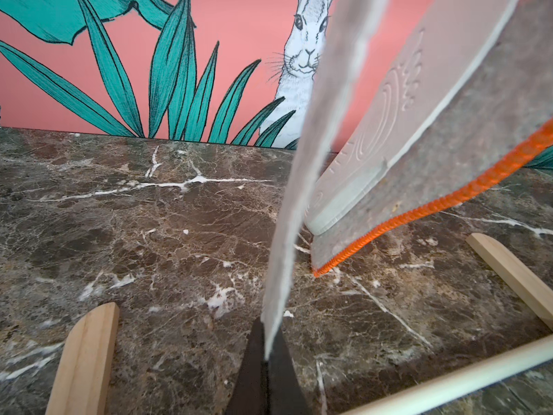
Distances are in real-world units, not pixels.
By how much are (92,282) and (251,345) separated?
8.08 inches

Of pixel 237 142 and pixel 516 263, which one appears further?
pixel 237 142

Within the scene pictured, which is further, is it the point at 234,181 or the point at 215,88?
the point at 215,88

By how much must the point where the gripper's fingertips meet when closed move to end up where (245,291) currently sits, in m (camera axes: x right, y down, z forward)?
(-0.025, 0.027, 0.127)

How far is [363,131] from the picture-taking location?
0.20 meters

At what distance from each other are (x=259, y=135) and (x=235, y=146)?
5.8 cm

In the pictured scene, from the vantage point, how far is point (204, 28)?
0.30 meters

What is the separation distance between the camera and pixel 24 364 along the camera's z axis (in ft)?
0.53

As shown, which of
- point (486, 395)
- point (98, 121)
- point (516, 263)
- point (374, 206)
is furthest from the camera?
point (98, 121)

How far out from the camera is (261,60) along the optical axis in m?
0.34

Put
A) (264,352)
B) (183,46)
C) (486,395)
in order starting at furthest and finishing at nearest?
(183,46) → (486,395) → (264,352)

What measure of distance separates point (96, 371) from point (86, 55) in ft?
1.22

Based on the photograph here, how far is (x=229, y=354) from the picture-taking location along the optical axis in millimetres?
188

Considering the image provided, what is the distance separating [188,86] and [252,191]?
0.617 ft

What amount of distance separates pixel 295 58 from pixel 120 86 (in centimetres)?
26.9

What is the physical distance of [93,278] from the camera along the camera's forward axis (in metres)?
0.21

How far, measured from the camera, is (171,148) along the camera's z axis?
0.35 metres

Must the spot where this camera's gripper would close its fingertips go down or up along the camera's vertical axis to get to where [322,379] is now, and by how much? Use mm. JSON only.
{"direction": "down", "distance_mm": 78}

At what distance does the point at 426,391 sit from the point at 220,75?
401mm

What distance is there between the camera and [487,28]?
11.1 centimetres

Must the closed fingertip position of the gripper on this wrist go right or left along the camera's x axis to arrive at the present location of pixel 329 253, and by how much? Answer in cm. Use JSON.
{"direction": "right", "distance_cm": 5.3}

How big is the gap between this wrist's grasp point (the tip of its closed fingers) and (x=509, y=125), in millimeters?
127

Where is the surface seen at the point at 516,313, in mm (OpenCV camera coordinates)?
(243, 100, 251)

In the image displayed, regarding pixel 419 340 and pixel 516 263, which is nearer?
pixel 419 340

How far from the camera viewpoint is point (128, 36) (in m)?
0.30

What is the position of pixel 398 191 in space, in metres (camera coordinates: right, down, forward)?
(0.078, -0.010, 0.154)

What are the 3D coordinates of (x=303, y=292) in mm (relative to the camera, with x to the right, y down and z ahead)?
(26, 77, 232)
